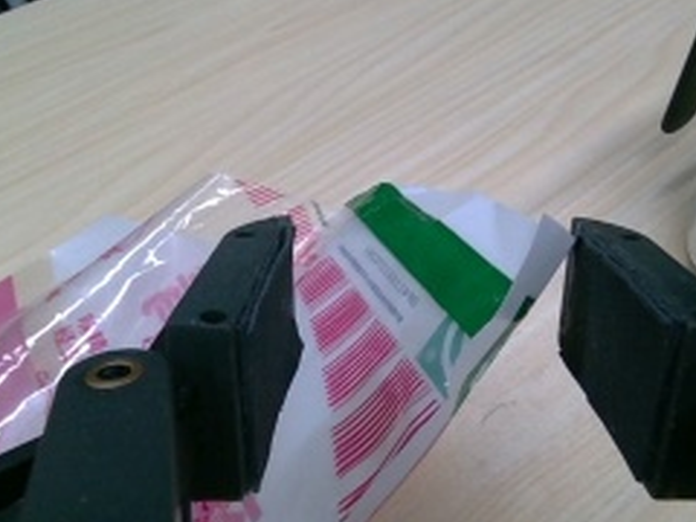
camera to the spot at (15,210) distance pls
28.1 centimetres

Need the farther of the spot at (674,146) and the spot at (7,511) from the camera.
The spot at (674,146)

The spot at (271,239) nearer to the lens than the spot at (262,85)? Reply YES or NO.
YES

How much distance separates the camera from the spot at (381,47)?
32.6 centimetres

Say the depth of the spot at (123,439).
6.3 centimetres

